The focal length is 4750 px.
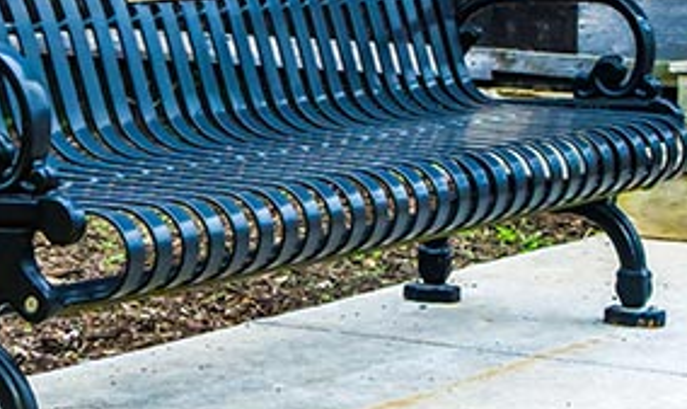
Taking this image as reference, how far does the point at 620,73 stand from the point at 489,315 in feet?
2.21

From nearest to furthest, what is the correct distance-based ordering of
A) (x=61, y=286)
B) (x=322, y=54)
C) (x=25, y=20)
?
(x=61, y=286)
(x=25, y=20)
(x=322, y=54)

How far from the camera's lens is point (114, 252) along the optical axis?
13287mm

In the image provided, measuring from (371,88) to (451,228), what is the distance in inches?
73.9

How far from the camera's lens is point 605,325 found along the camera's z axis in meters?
11.4

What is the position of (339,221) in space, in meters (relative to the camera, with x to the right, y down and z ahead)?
(-0.01, 0.03, 8.83)

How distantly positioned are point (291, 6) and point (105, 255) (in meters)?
2.39

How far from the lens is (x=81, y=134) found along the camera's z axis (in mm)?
9551

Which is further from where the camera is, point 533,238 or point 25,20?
point 533,238

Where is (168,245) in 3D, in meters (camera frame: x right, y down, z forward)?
(-0.29, 0.07, 7.94)

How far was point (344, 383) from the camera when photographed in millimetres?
10163

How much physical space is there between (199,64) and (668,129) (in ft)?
4.70

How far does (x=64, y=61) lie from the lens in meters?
9.47

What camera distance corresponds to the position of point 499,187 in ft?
31.9

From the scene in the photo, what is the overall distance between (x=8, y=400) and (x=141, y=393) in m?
2.02

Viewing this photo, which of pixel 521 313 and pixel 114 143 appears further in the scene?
pixel 521 313

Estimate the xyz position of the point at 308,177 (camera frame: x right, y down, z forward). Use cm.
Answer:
(-7, -5, 900)

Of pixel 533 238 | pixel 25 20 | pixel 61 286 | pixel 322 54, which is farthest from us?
pixel 533 238

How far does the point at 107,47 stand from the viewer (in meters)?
9.69

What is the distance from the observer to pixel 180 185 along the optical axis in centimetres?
874

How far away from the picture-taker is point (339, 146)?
10.0 metres

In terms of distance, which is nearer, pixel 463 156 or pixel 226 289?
pixel 463 156

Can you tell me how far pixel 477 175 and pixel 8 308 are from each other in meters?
1.94
